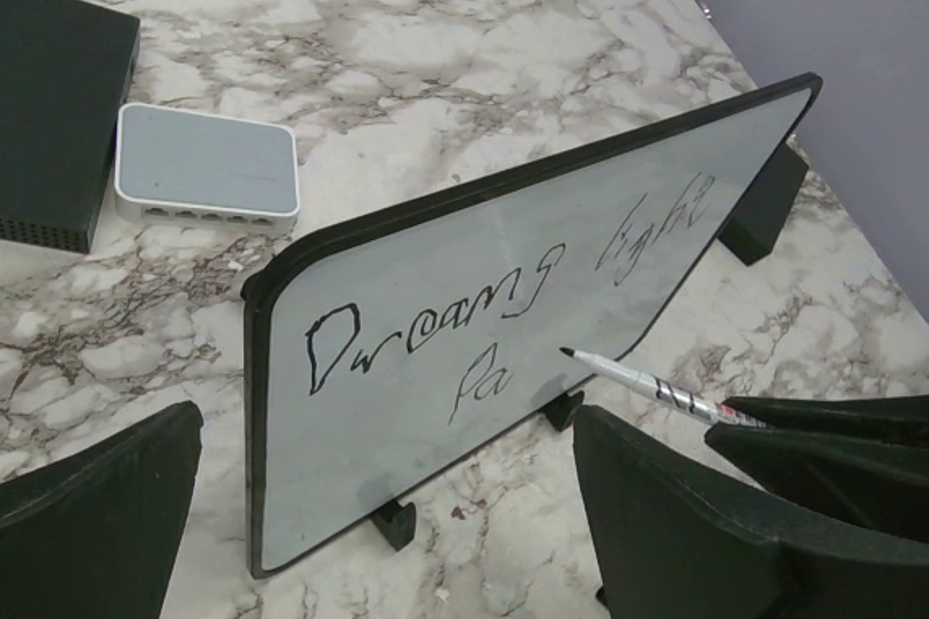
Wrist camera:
[request] Exercise: find the lateral displacement from the fingertips to the whiteboard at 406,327. (in mm) Leave out the unit. Count right as positive.
[reply] 4
[request] Does the marker at 645,384 appear on the left or right relative to the tool tip?
[reply] right
[request] Horizontally speaking, is the black box at 10,95 right of the tool tip?
[reply] No.
[request] How much more must the gripper move forward for its fingers to be level with the whiteboard, in mm? Leave out the unit.
[reply] 55
[request] Would the marker at 645,384 remain out ahead of the end effector after it moves 50mm forward?
[reply] Yes.
